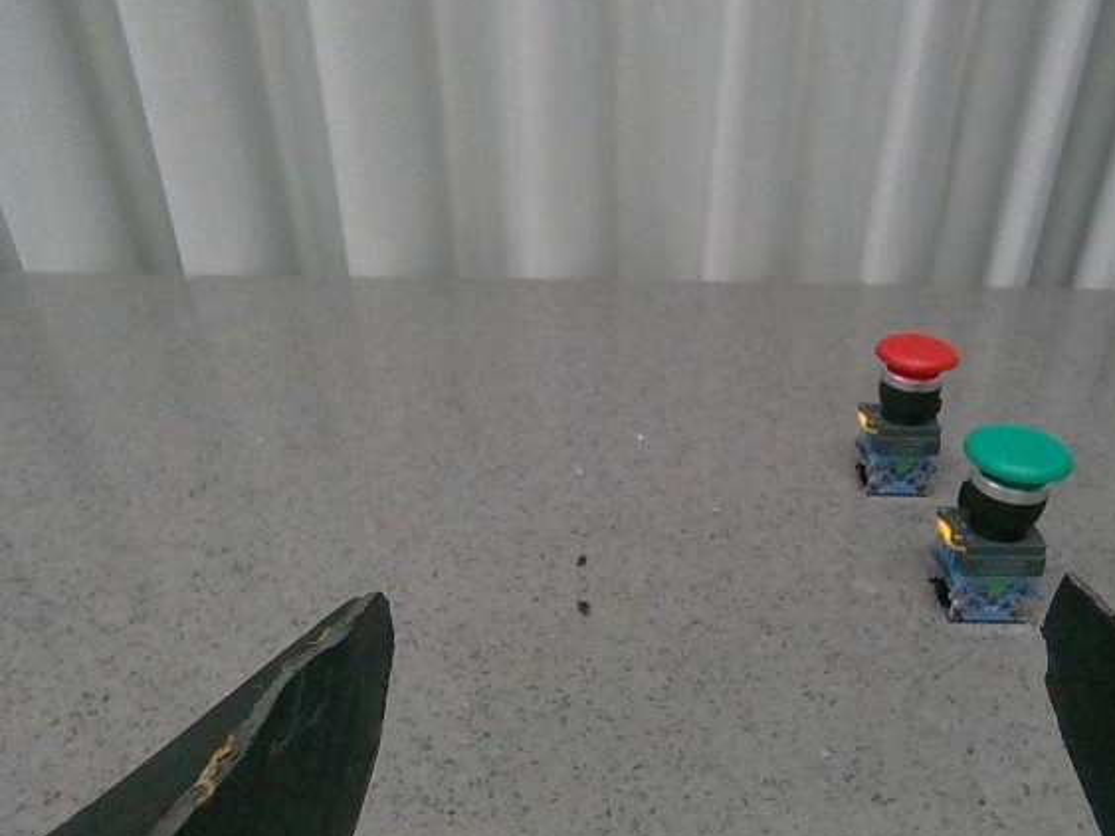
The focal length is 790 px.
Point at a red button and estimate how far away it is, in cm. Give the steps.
Pixel: (913, 355)
Edge pixels: (875, 350), (957, 364)
Apparent span = sqrt((957 - 875)**2 + (364 - 350)**2) = 83 px
Real span ~ 3.7 cm
Distance from the camera = focal length * real span / apparent span = 790 * 3.7 / 83 = 35.2 cm
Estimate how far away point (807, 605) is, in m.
0.330
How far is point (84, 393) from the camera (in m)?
0.506
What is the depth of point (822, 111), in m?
0.654
